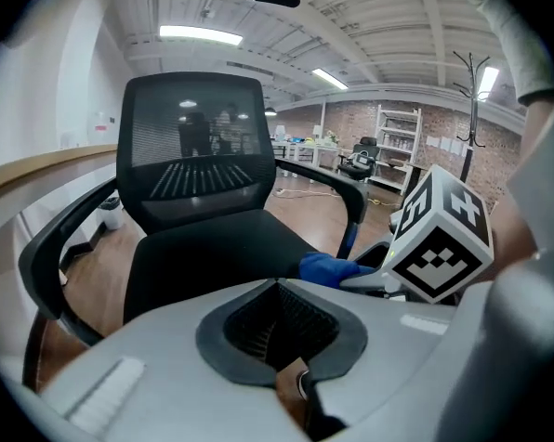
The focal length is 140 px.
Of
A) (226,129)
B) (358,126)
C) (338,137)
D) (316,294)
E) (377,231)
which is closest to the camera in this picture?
(316,294)

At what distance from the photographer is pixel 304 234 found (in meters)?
1.220

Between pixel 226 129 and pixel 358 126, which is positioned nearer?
pixel 226 129

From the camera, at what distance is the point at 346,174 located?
2194mm

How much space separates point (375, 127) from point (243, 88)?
439.0 cm

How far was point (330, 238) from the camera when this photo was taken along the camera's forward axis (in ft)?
3.923

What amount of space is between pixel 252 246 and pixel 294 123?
229.38 inches

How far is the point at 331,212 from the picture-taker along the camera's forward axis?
163.7 centimetres

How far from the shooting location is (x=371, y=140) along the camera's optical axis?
2.169 meters

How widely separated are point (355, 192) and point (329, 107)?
5259 mm

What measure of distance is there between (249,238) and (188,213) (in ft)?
0.743

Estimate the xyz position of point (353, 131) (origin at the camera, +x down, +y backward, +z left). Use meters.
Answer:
(-2.680, -3.470, -2.330)

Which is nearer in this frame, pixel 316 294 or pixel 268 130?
pixel 316 294

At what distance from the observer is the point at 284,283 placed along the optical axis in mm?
102

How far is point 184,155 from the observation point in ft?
1.118

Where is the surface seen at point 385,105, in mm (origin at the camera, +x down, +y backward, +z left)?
(-3057, -2513, -2933)

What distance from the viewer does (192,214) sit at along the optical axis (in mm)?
434

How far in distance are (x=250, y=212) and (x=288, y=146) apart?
2707 millimetres

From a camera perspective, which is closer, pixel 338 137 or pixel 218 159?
pixel 218 159

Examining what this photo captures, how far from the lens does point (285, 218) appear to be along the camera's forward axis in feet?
4.714

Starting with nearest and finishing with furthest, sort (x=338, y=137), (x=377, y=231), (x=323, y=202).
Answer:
1. (x=377, y=231)
2. (x=323, y=202)
3. (x=338, y=137)

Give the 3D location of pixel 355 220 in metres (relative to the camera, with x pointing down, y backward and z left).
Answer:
(0.000, -0.283, -0.171)

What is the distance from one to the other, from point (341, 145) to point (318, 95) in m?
1.916
